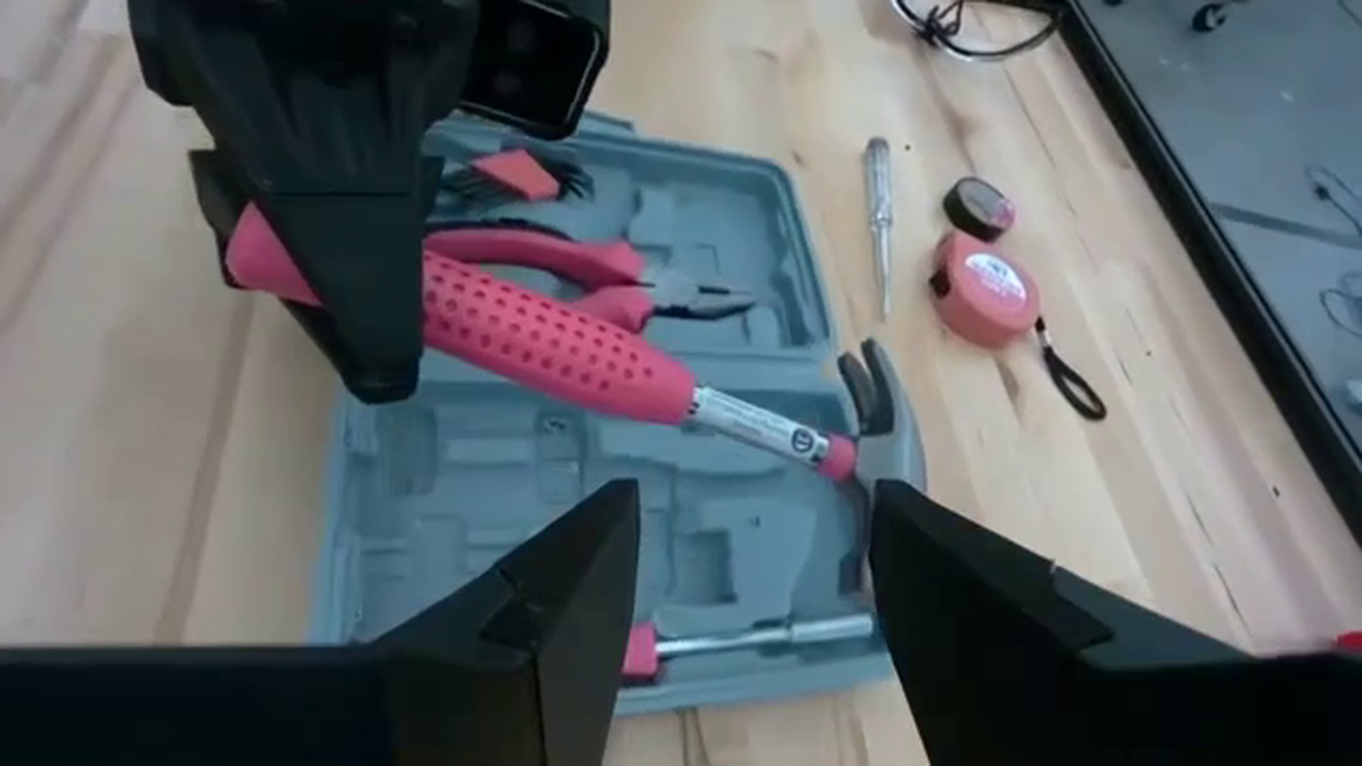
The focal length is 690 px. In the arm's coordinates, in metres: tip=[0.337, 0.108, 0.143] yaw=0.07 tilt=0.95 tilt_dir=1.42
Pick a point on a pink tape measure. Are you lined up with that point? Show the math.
Pink tape measure: at (986, 294)
Going straight down, the gripper lands at: (587, 667)
Error right in the picture ≈ 0.199 m
Error up in the picture ≈ 0.195 m
Picture right, in the arm's axes = (cos(yaw), sin(yaw)) = (cos(0.07), sin(0.07)) = (0.998, 0.070)
Picture up, in the arm's axes = (-sin(yaw), cos(yaw)) = (-0.070, 0.998)
Move = error right · picture right + error up · picture up = 0.199 · (0.998, 0.070) + 0.195 · (-0.070, 0.998) = (0.185, 0.209) m
New position = tip + move = (0.337, 0.108) + (0.185, 0.209) = (0.522, 0.317) m
Length of the move = √(0.185² + 0.209²) = 0.279 m
Lined up (within 0.02 m)? 0.279 ≥ 0.02, so no
